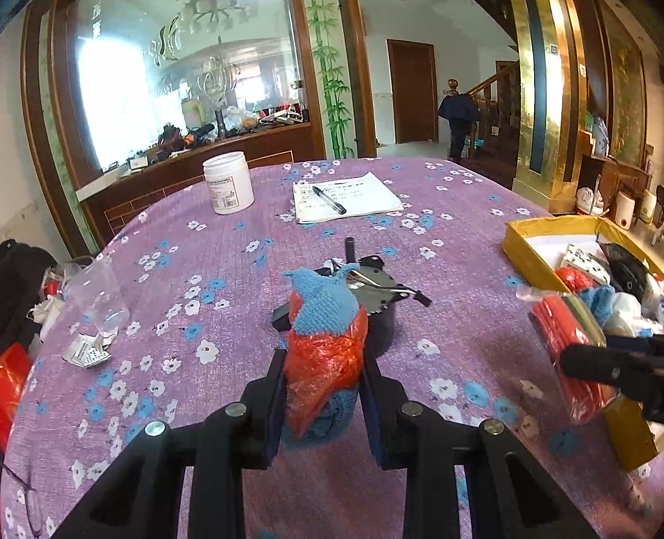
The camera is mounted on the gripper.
Where in the image do you see a notepad, and how far from the camera (in mm)? column 347, row 203, 459mm
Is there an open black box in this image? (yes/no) no
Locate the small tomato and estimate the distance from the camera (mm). no small tomato in this image
Locate a jar with one point. column 228, row 182
